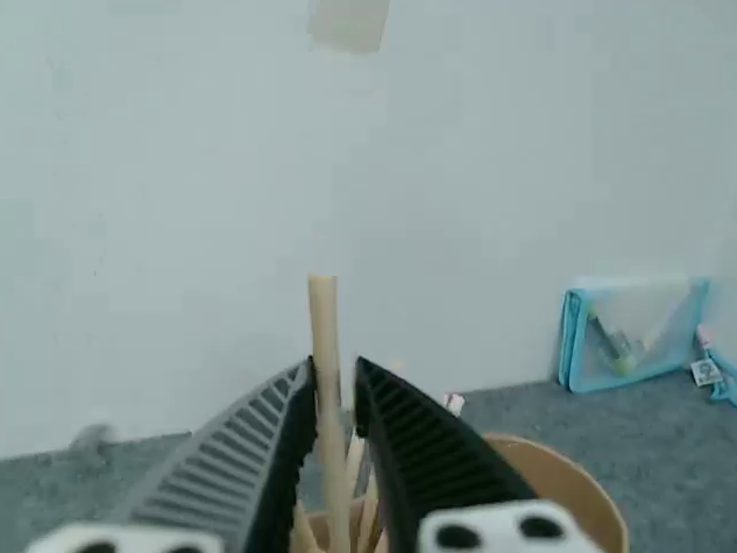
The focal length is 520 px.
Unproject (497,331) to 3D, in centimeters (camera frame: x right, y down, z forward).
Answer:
(13.1, 5.6, 53.5)

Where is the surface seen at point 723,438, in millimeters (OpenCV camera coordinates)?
(322, 147, 479)

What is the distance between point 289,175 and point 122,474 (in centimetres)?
24.6

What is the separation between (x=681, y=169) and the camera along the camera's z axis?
0.518 metres

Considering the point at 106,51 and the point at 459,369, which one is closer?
the point at 106,51

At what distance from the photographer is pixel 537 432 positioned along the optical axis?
17.82 inches

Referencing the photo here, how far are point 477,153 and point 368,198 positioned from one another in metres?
0.100

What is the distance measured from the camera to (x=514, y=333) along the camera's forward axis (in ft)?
1.787

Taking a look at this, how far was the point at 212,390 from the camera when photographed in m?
0.458

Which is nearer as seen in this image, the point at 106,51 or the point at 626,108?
the point at 106,51

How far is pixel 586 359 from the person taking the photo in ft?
1.783

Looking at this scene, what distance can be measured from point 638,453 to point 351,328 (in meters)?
0.266

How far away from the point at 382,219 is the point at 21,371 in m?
0.301

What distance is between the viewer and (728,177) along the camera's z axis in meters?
0.543

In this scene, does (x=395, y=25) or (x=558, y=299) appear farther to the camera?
(x=558, y=299)

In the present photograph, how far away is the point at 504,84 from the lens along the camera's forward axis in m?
0.417

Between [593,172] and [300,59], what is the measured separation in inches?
11.21

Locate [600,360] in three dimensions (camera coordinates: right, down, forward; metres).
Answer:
(0.241, 0.087, 0.551)

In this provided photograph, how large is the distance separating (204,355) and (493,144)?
0.978 ft

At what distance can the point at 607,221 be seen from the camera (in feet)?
1.703

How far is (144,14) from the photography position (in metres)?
0.320
